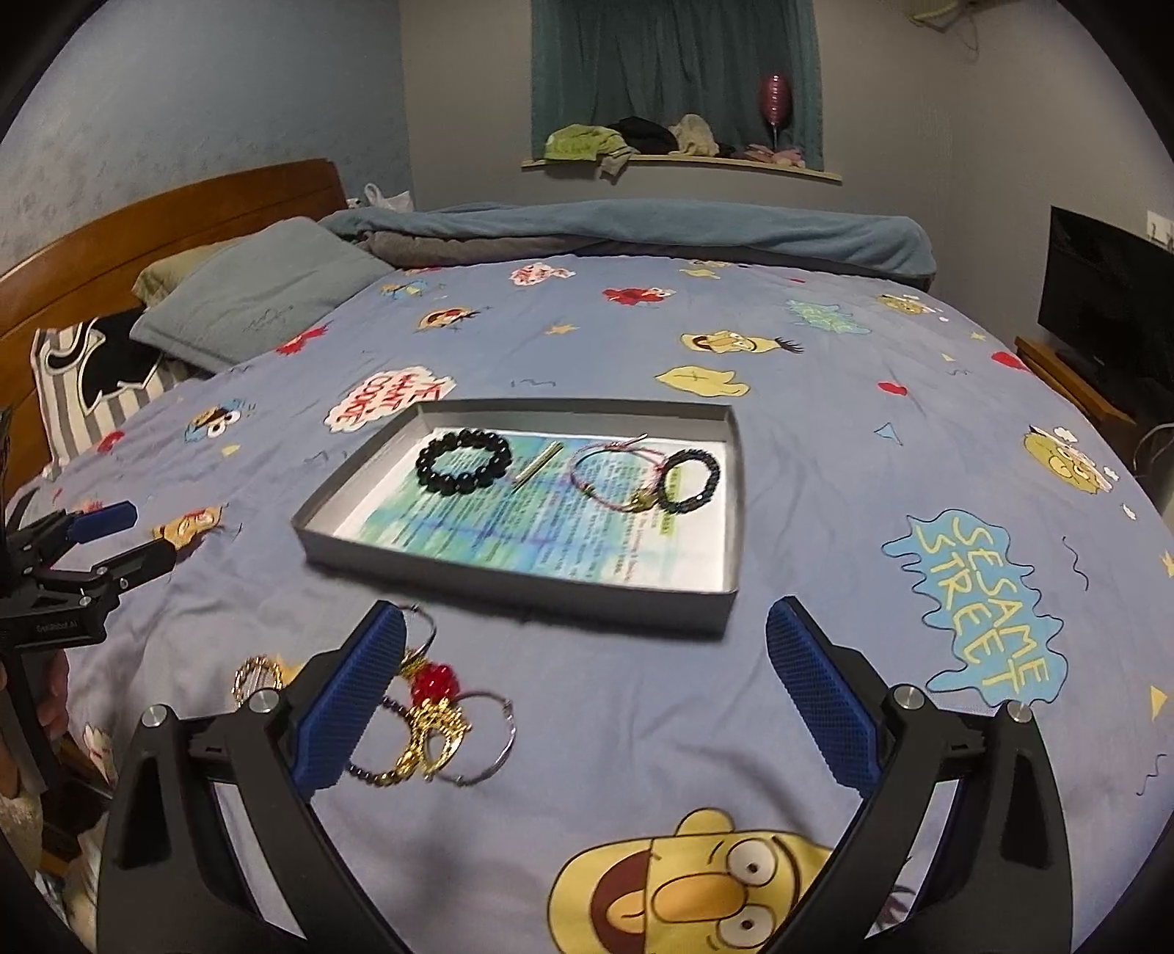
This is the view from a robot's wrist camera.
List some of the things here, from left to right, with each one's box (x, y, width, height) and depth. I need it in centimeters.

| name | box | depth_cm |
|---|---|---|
| blue pillow | [130, 217, 262, 156] | 75.6 |
| gold hair clip | [231, 655, 56, 52] | 20.8 |
| gray shallow box | [292, 399, 452, 234] | 29.8 |
| blue blanket | [321, 200, 615, 80] | 83.7 |
| black bead bracelet | [415, 429, 97, 67] | 33.7 |

